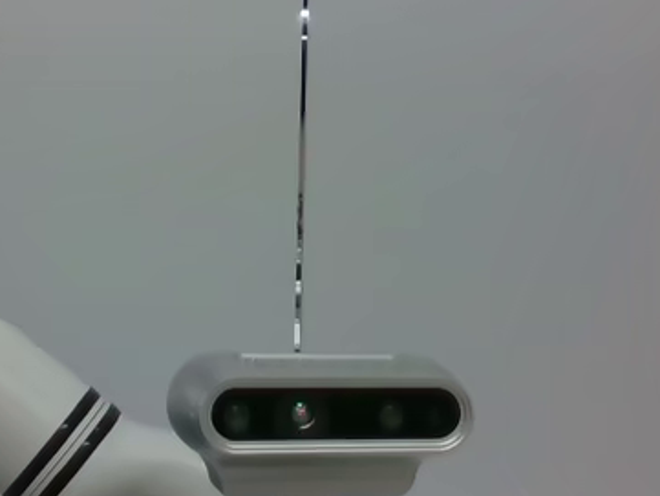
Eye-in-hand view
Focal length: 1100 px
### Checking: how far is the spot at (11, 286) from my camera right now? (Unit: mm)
779 mm

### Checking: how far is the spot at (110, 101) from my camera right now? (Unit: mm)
780 mm

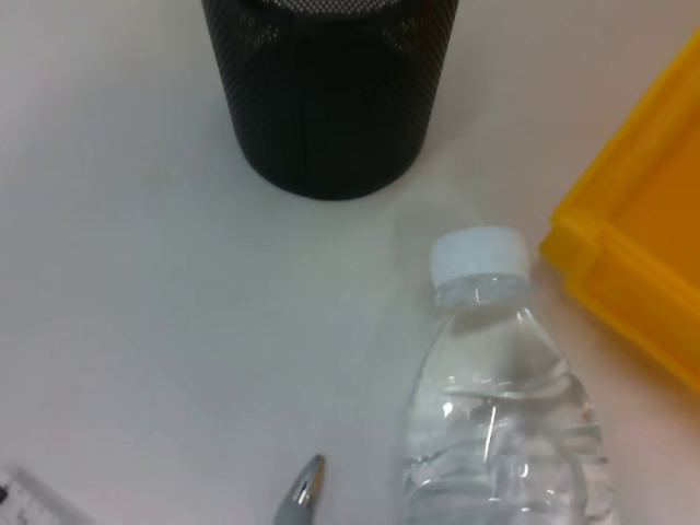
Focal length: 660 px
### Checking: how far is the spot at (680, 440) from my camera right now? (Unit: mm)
226 mm

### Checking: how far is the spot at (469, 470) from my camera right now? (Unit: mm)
205 mm

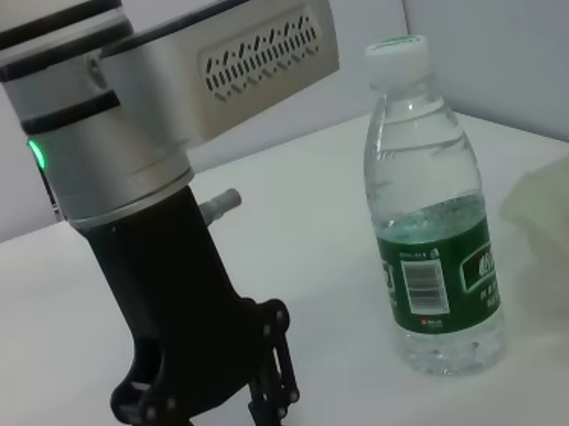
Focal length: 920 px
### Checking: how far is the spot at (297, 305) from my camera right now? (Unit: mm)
614 mm

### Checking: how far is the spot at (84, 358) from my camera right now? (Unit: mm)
615 mm

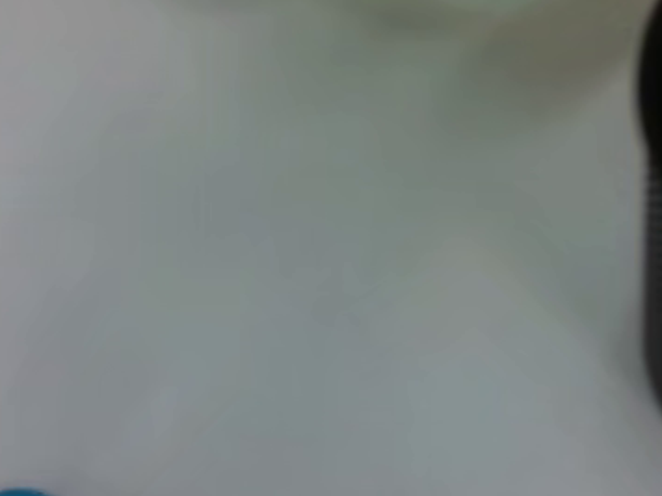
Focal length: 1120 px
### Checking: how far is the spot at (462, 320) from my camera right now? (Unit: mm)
267 mm

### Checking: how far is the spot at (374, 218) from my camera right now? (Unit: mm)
286 mm

